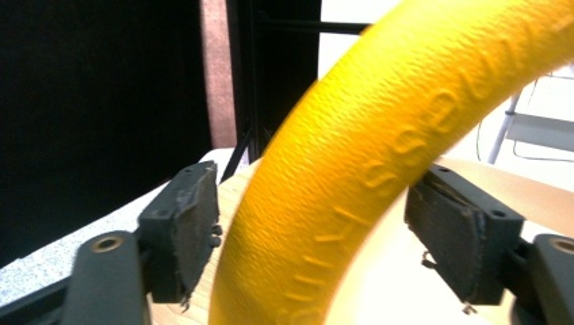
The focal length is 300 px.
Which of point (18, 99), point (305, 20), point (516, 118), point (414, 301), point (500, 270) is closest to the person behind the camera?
point (500, 270)

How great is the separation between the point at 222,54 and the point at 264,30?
8.87 inches

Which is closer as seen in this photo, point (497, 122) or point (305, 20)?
point (305, 20)

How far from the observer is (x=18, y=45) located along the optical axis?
0.777 m

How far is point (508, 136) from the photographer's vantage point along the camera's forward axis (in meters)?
1.433

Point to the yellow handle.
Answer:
(379, 136)

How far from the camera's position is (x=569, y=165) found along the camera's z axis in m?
1.595

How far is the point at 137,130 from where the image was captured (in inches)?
44.23

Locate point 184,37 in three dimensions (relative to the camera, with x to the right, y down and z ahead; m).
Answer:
(-0.412, -0.507, 1.189)

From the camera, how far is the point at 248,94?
1.467 meters

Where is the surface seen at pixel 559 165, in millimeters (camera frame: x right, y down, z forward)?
(1513, 21, 1618)

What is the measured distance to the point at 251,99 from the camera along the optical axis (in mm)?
1474

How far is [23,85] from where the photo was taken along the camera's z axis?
2.665ft

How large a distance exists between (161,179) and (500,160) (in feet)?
5.759

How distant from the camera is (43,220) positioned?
95.8cm

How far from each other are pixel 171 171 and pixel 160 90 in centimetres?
37.3

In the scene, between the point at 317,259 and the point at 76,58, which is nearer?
the point at 317,259
